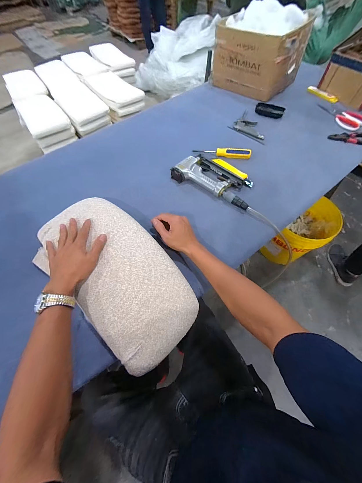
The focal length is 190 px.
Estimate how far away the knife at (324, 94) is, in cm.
78.9
